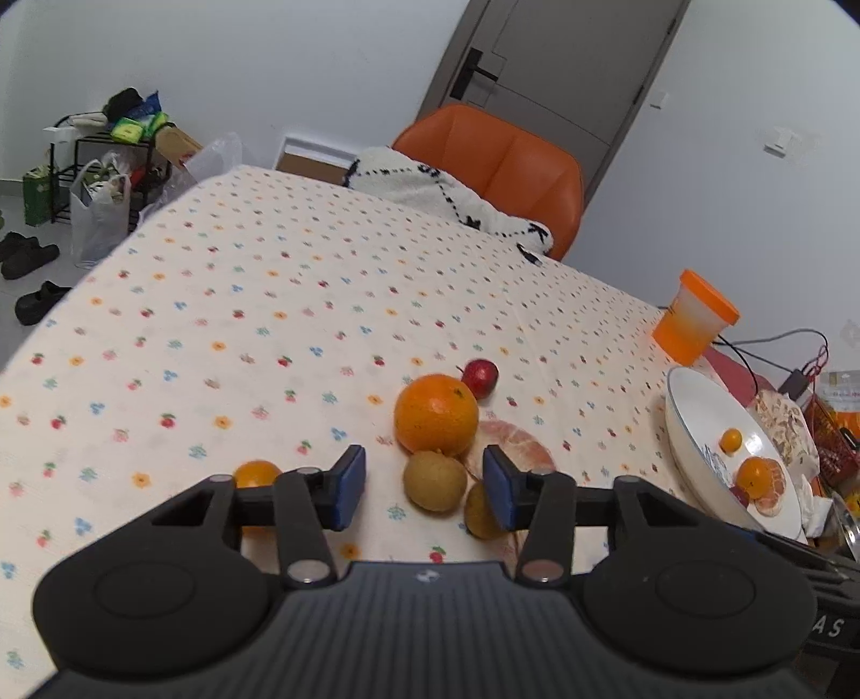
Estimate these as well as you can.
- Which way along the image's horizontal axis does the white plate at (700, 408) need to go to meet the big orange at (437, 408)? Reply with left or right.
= left
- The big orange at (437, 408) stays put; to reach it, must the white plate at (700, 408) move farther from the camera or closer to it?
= closer
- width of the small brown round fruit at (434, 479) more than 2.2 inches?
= No.
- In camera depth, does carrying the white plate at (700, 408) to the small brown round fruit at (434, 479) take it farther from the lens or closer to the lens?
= closer
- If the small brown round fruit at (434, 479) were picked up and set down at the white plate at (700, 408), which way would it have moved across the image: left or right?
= right
